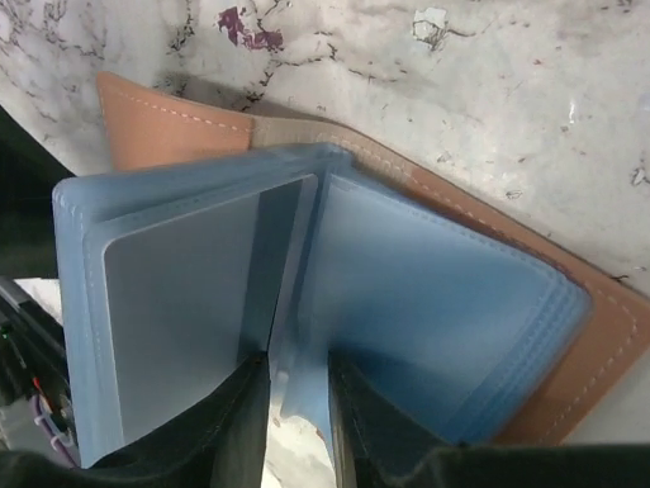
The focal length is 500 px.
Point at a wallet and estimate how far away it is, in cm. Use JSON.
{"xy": [492, 318], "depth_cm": 11.0}
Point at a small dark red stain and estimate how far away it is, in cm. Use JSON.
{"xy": [264, 39], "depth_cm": 13.0}
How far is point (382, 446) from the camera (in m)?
0.078
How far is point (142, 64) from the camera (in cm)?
17.0
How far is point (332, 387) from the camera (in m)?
0.133
